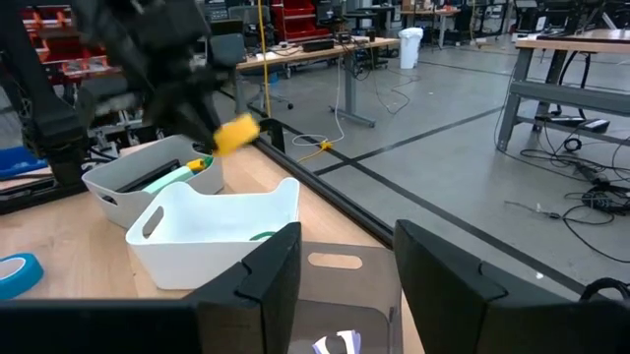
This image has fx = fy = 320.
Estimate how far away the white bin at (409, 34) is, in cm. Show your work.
Actual span ≈ 60.9 cm
Opposite edges: (410, 28), (410, 68)
Span in the image = 68 - 28 = 40 px
Distance from the camera = focal length × actual span / span in the image = 320 × 60.9 / 40 = 487.2 cm
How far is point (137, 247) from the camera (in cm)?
35.0
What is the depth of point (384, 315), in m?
0.341
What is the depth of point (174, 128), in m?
0.333
